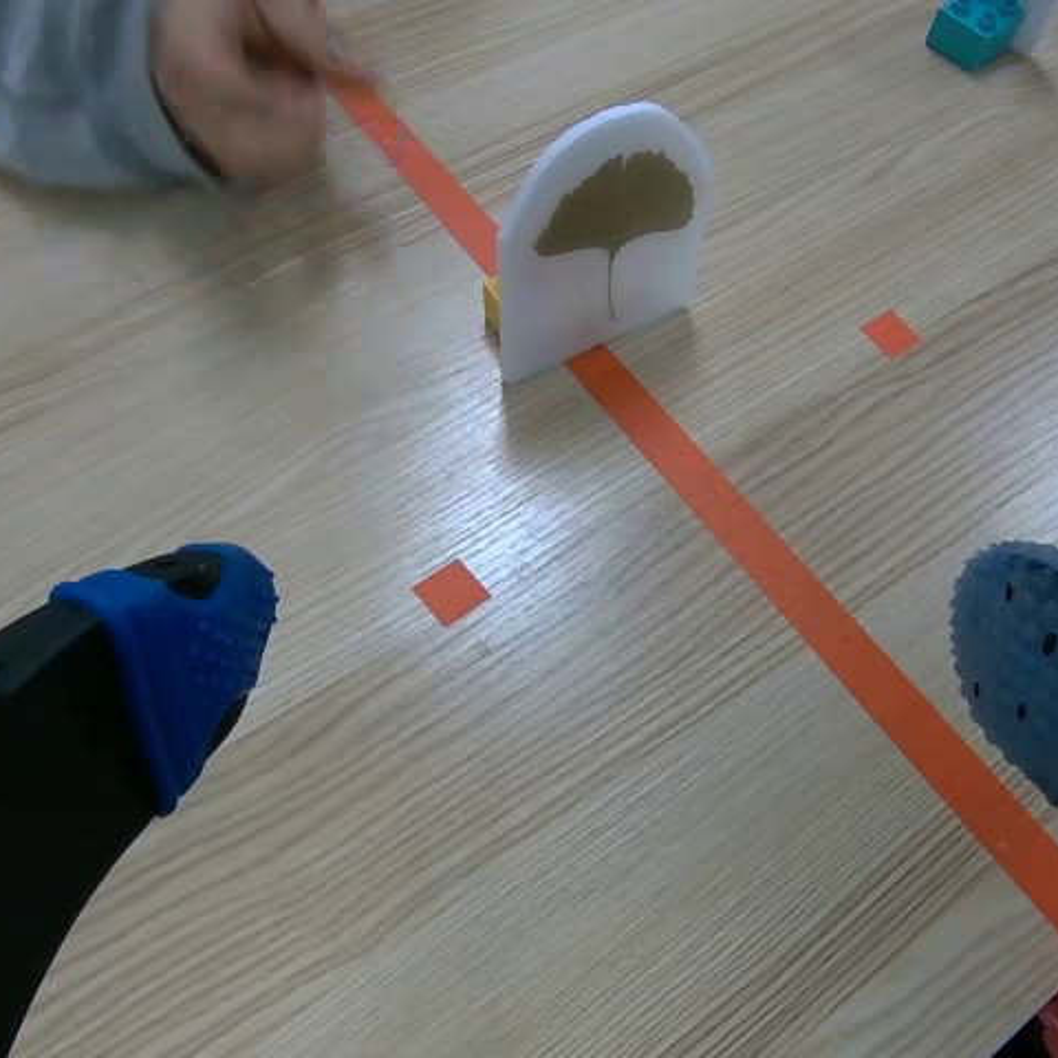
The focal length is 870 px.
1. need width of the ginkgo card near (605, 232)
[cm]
8.3 centimeters
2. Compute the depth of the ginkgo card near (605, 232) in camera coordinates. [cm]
30.4 centimeters
